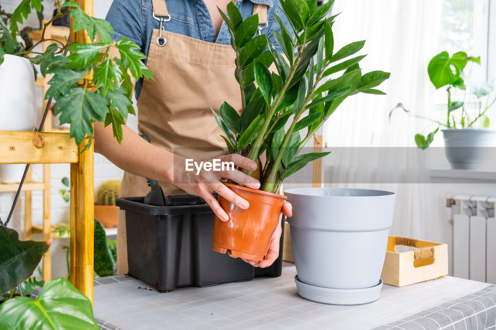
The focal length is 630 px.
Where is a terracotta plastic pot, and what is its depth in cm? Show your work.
Location: (247, 224)
Edge pixels: (224, 252), (269, 193)
Size in pixels = sqrt((269 - 224)^2 + (252 - 193)^2) = 74 px
Actual size: about 13.1 cm
Distance = focal length * actual size / size in pixels = 630 * 13.1 / 74 = 111.5 cm
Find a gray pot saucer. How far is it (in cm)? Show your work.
Location: (338, 294)
Edge pixels: (297, 290), (379, 295)
Size in pixels = sqrt((379 - 297)^2 + (295 - 290)^2) = 82 px
Actual size: about 15.4 cm
Distance = focal length * actual size / size in pixels = 630 * 15.4 / 82 = 118.3 cm
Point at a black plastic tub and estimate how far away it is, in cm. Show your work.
Location: (181, 245)
Edge pixels: (115, 204), (279, 275)
Size in pixels = sqrt((279 - 115)^2 + (275 - 204)^2) = 179 px
Actual size: about 36.1 cm
Distance = focal length * actual size / size in pixels = 630 * 36.1 / 179 = 127.1 cm
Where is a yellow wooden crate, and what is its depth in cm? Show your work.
Location: (414, 261)
Edge pixels: (382, 267), (447, 257)
Size in pixels = sqrt((447 - 382)^2 + (267 - 257)^2) = 66 px
Actual size: about 14.0 cm
Distance = focal length * actual size / size in pixels = 630 * 14.0 / 66 = 133.6 cm
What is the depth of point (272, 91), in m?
1.139
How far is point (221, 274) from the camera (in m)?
1.308
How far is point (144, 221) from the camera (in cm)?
127.5
